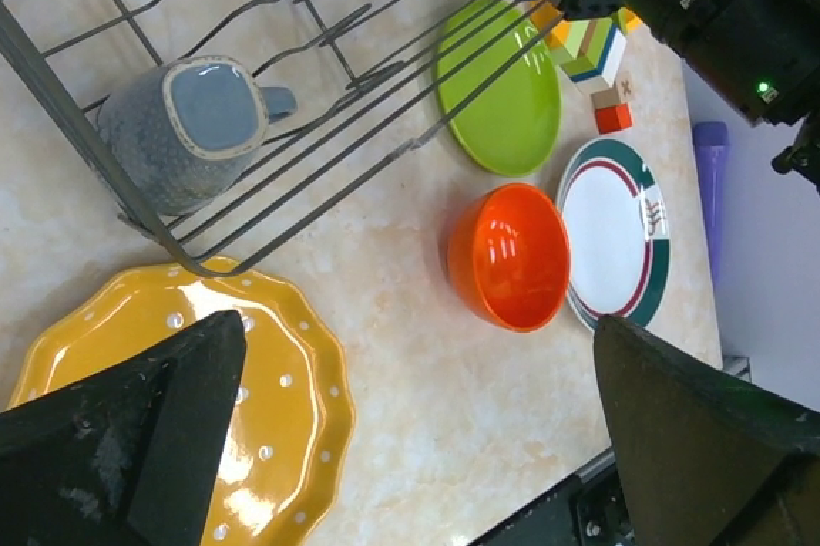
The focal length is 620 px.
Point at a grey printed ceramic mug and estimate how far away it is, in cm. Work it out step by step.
Pixel: (184, 122)
Opposite edges: (161, 66), (240, 174)
Size in the image = sqrt((240 - 161)**2 + (174 - 66)**2) = 134 px
Actual size ~ 5.3 cm
Depth = focal length * actual size / size in the image = 620 * 5.3 / 134 = 24.5 cm
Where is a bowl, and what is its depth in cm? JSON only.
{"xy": [511, 250], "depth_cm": 49.2}
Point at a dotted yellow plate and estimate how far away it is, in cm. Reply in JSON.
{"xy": [292, 418], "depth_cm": 38.3}
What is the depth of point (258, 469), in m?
0.367
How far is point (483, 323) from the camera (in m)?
0.510
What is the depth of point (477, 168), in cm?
51.6
